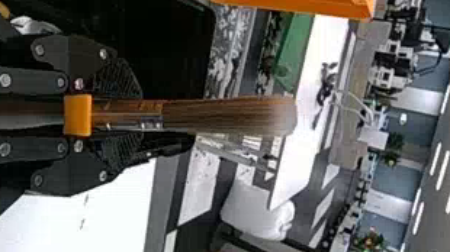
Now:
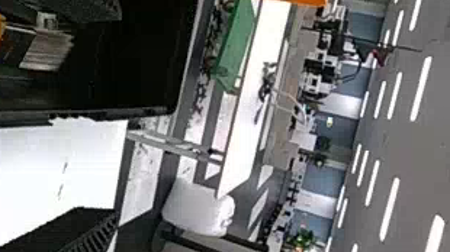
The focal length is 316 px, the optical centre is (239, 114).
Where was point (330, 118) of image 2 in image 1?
[403, 114]
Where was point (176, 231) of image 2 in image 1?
[235, 232]
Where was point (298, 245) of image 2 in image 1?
[366, 249]
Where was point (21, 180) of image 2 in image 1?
[36, 218]
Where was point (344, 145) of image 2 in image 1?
[421, 144]
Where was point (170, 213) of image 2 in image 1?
[228, 215]
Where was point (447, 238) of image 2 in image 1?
out of view
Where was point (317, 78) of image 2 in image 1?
[389, 72]
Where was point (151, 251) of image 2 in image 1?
[210, 250]
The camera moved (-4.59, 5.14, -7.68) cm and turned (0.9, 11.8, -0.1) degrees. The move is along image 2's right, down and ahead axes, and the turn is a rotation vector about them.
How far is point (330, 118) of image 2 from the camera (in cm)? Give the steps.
In image 1: (403, 114)
Lens distortion: small
Corrected for the turn = (403, 114) rotated by (-0.9, -11.8, 0.1) degrees = (327, 119)
Shift in x = 327 - 330 = -3 px, too small to triangulate
Estimated depth ≈ 1283.1 cm
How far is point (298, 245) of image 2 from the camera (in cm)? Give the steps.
In image 1: (366, 249)
Lens distortion: small
Corrected for the turn = (366, 249) rotated by (-0.9, -11.8, 0.1) degrees = (296, 247)
Shift in x = 296 - 298 = -2 px, too small to triangulate
Estimated depth ≈ 1022.9 cm
